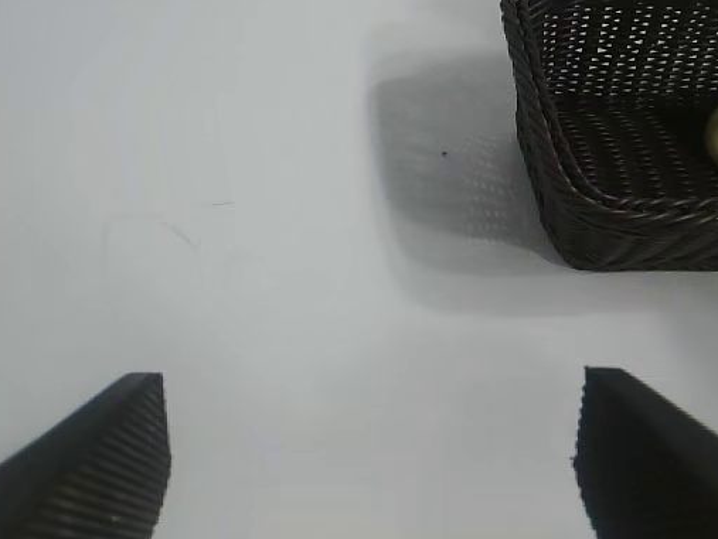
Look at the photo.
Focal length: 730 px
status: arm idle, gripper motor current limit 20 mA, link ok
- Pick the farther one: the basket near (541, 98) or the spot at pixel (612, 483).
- The basket near (541, 98)
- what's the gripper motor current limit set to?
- It's set to 20 mA.
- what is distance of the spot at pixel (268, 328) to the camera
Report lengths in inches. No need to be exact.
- 16 inches
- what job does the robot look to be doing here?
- Probably picking from or placing into the basket, but it's not clear.
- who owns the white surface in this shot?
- Can't tell who owns it from a photo.
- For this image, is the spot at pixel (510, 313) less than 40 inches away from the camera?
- Yes
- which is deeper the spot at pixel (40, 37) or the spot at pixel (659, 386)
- The spot at pixel (40, 37)
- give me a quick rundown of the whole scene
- A dark woven basket sits at the upper right of a mostly empty white surface, with part of a rounded yellowish-brown object showing inside it at the right edge. Two dark, blurry gripper fingers come in from the bottom corners. There are a few faint marks and a small dark speck on the surface.
